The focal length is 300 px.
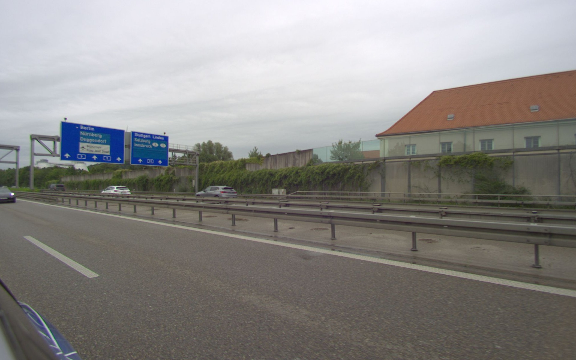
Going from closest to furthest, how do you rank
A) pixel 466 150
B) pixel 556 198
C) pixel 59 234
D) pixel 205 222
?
pixel 59 234 → pixel 205 222 → pixel 556 198 → pixel 466 150

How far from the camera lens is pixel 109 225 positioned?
11.0 metres

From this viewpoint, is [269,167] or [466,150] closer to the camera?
[466,150]

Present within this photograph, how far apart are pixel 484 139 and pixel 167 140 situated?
49.9m

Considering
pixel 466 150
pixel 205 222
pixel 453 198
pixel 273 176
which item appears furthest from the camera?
pixel 273 176

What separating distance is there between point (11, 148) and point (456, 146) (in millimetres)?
64299

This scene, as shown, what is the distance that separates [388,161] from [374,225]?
76.1 feet

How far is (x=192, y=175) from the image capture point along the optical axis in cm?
6672

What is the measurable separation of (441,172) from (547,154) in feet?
22.2

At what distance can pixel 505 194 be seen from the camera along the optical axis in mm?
21692

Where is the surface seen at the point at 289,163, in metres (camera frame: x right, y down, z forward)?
(0.76, -2.05, 40.30)

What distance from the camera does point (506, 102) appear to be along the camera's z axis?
1108 inches

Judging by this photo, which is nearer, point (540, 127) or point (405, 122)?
point (540, 127)

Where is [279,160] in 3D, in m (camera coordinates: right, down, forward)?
(-0.59, -2.62, 42.26)

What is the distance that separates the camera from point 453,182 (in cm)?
2464

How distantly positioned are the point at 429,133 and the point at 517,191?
9780 millimetres

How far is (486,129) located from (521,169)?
245 inches

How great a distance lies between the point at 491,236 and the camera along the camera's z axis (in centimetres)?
508

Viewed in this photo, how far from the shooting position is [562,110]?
81.1ft

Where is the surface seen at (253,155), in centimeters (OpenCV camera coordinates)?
(-560, -417, 5502)

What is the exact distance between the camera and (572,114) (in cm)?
2397

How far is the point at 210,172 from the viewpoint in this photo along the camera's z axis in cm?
6019

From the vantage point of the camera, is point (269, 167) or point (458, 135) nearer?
point (458, 135)
